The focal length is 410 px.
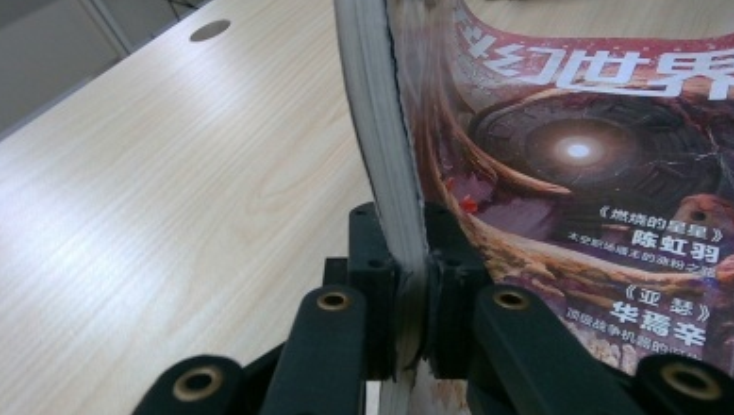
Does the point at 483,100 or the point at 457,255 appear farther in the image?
the point at 483,100

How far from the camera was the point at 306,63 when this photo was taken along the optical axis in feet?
1.119

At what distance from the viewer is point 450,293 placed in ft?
0.254

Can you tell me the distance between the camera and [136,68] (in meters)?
0.436

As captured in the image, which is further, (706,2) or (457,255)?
(706,2)

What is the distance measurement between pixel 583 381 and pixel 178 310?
19.1cm

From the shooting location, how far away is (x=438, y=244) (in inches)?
3.39

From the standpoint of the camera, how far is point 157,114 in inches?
13.72

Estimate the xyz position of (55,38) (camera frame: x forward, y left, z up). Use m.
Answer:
(1.218, 0.940, 0.511)

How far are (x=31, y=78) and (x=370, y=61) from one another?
1.529 metres

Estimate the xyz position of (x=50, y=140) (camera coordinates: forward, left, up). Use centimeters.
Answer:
(36.9, 29.0, 6.1)

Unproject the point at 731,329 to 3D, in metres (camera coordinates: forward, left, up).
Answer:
(0.113, -0.100, -0.033)

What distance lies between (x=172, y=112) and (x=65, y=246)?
139mm

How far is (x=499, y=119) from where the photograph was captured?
0.219 m

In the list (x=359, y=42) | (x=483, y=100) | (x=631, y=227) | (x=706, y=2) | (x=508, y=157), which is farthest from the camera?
(x=706, y=2)

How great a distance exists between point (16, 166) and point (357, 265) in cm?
40.8

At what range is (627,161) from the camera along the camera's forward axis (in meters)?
0.185

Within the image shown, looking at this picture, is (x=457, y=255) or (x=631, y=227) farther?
(x=631, y=227)

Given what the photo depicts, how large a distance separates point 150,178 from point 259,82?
0.390 ft

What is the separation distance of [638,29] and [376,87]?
0.271 meters

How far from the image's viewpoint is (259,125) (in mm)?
293

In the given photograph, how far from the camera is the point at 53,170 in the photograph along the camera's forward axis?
1.073 feet

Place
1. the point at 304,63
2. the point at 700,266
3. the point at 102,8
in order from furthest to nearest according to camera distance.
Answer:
the point at 102,8 > the point at 304,63 > the point at 700,266
